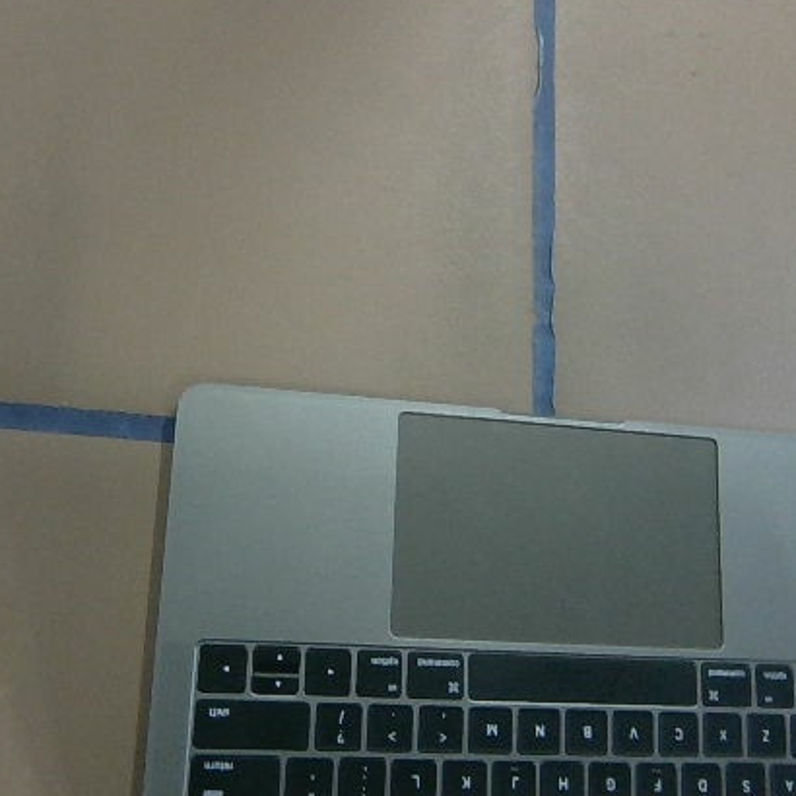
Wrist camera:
- Would a ruler show the trackpad located at (558, 529) as wider than 0.17 meters?
- No.
- How long do you think the trackpad located at (558, 529) is, in m? No need to be exact.
- 0.14 meters.
- At what distance from the camera does the trackpad located at (558, 529) appear, in m? No need to be exact.
- 0.36 meters.
